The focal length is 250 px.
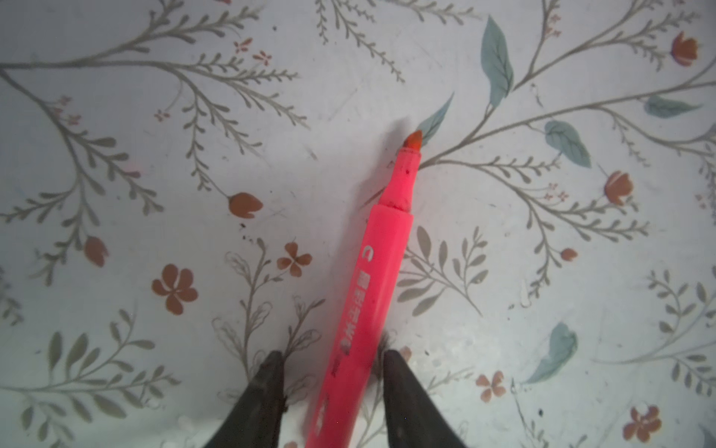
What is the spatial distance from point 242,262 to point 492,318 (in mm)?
100

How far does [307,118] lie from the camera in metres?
0.091

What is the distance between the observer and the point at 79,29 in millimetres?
87

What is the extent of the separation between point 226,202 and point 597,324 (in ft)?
0.501

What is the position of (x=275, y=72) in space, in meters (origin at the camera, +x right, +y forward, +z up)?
(-0.022, 0.090, 0.050)

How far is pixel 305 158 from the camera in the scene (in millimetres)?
93

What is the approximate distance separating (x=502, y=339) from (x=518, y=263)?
0.096 feet

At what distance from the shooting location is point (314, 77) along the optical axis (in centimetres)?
9.0

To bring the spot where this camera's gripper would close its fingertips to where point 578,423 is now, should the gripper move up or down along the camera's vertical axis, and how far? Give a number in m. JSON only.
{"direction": "down", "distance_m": 0.027}

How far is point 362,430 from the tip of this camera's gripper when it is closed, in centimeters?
3.1

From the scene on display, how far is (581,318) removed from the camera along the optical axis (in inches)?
3.96

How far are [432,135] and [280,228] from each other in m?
0.065

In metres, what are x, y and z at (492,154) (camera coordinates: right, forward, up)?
(0.059, 0.095, 0.024)

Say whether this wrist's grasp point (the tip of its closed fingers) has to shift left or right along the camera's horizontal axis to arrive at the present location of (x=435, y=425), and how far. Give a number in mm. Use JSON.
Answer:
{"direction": "right", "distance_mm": 24}

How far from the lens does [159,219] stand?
92mm

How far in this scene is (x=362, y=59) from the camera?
91 mm

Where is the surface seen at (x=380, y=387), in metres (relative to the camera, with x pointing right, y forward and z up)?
(0.017, 0.100, -0.062)

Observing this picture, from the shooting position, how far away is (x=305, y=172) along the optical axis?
0.093 meters

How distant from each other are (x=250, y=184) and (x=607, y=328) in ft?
0.496

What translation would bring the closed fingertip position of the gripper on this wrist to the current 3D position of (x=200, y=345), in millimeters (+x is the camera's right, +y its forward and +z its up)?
(-52, 2, 6)

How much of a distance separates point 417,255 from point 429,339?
3.2 cm

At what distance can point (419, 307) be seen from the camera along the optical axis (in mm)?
98
